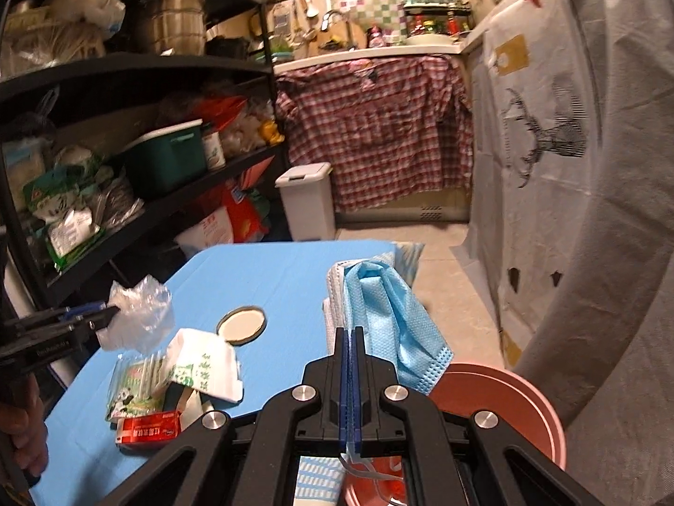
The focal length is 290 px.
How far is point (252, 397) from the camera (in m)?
0.29
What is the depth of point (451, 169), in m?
1.14
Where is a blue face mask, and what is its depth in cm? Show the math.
Pixel: (401, 335)
Edge pixels: (345, 266), (437, 382)
Apparent size = sqrt((437 - 345)^2 + (382 - 266)^2) = 148 px
Actual size ≈ 7.2 cm
Distance from the camera = focal length * actual size / apparent size = 290 * 7.2 / 148 = 14.1 cm
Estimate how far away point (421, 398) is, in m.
0.08
